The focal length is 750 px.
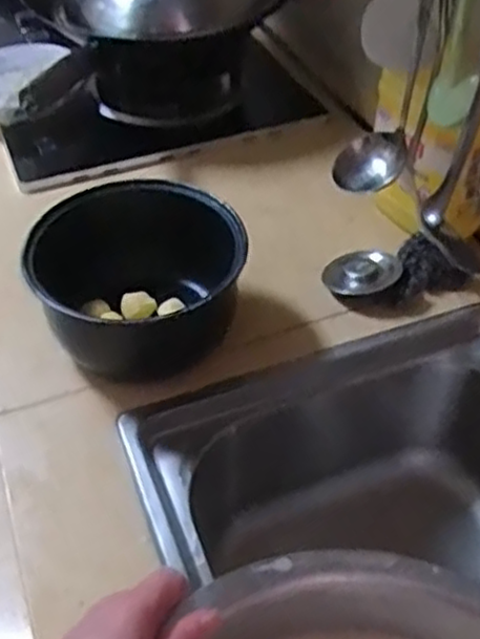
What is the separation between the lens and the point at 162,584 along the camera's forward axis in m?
0.445

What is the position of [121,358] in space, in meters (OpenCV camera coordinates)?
(-0.117, 0.038, 0.740)

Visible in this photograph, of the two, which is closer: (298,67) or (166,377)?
(166,377)

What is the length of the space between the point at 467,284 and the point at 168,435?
379 millimetres

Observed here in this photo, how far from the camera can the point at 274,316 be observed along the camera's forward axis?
0.764 m

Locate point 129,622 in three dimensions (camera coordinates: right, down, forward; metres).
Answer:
(-0.061, 0.167, 0.416)

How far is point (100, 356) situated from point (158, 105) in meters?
0.474

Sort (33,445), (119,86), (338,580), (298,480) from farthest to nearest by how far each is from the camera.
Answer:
(119,86) > (298,480) > (33,445) > (338,580)

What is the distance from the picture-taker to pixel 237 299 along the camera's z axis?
75.8cm

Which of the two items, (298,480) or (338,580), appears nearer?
(338,580)

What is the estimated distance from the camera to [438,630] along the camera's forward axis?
47.8cm

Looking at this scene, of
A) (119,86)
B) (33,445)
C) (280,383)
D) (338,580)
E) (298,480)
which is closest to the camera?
(338,580)

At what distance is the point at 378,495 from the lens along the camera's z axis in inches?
32.70

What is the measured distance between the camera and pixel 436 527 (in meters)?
0.822

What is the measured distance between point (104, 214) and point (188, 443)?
0.252 metres

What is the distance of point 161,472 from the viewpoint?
67.7cm

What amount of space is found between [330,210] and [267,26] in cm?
27.4

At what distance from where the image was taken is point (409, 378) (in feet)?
2.544

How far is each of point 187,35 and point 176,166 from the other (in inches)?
6.53

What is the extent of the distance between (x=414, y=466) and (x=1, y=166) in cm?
70.4

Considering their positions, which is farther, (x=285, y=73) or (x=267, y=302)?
(x=285, y=73)

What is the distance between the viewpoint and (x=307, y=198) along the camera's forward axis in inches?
36.83

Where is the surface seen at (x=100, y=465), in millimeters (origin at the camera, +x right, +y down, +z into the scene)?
(-123, 128, 661)
